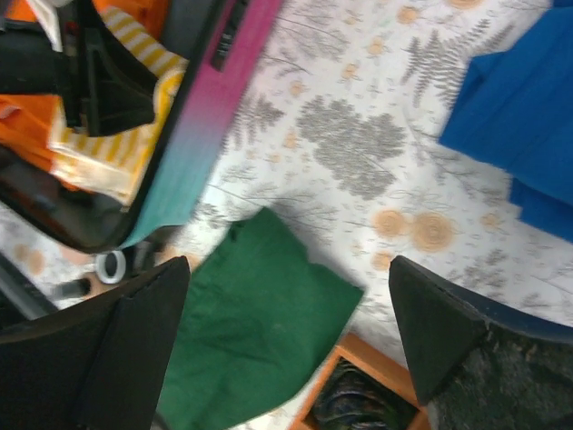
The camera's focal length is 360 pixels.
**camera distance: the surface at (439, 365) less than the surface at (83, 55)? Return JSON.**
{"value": true}

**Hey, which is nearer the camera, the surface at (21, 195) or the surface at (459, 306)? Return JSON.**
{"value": "surface at (459, 306)"}

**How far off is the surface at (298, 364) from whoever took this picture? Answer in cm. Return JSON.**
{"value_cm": 36.2}

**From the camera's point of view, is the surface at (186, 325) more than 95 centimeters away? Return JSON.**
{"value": false}

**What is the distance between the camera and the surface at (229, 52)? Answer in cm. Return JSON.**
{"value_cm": 35.6}

